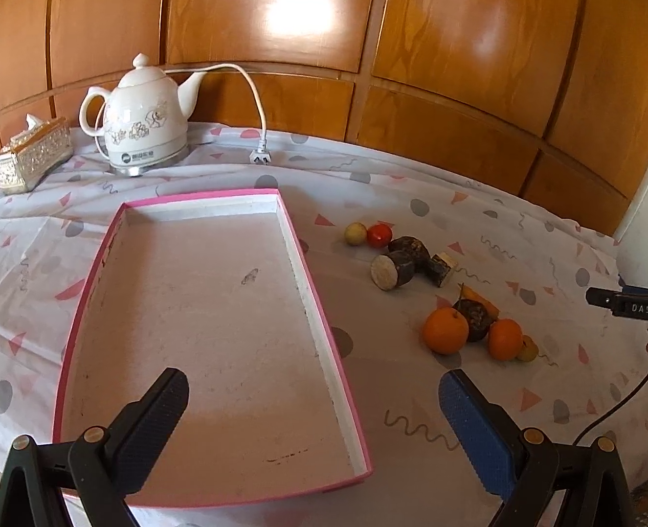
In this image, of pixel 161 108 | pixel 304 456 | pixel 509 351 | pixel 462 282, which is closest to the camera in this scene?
pixel 304 456

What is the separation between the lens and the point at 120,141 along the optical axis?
1.175 feet

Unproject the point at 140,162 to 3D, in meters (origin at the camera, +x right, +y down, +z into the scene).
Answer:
(-0.287, -0.165, 0.393)

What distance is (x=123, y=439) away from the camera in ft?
0.185

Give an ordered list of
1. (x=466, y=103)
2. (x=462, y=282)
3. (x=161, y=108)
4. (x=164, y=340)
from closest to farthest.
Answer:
(x=164, y=340) < (x=462, y=282) < (x=161, y=108) < (x=466, y=103)

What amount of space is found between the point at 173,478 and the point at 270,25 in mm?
595

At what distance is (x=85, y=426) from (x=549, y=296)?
532 mm

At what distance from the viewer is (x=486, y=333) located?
0.251 meters

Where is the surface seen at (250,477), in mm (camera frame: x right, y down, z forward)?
(-42, 125, 139)

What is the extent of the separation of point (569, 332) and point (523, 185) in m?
0.357

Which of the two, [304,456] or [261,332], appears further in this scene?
[261,332]

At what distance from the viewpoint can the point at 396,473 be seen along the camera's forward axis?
0.156 m

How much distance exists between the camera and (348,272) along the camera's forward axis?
0.298m

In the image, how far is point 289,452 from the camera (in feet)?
0.512

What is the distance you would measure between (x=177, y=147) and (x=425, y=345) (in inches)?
18.29

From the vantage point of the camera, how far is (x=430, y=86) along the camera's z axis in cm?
43.7

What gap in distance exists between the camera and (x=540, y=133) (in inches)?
17.50

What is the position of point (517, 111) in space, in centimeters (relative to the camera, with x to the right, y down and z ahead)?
(36.7, -29.3, 43.0)

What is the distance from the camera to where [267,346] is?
8.39 inches

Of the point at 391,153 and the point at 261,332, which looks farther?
the point at 391,153

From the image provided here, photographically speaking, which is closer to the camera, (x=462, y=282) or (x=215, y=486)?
(x=215, y=486)

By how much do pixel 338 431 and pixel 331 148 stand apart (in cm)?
45.6

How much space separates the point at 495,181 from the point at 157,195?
1.978 ft
